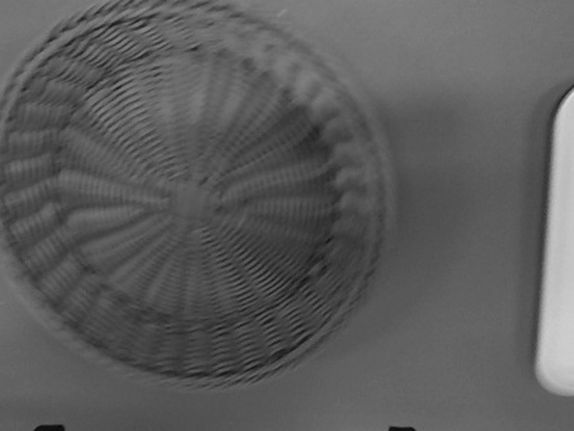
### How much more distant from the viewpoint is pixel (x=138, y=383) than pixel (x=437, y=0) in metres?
0.11 meters

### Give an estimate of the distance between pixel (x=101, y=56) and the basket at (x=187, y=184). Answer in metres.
0.11 meters

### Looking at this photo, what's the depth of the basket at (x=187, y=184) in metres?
0.41 meters

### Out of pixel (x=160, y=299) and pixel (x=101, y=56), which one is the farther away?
pixel (x=160, y=299)

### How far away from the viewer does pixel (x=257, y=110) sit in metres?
0.40 meters

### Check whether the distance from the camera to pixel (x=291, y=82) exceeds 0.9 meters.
no

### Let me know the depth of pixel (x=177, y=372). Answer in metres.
0.43 meters

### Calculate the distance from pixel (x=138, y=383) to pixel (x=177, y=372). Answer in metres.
0.09 meters

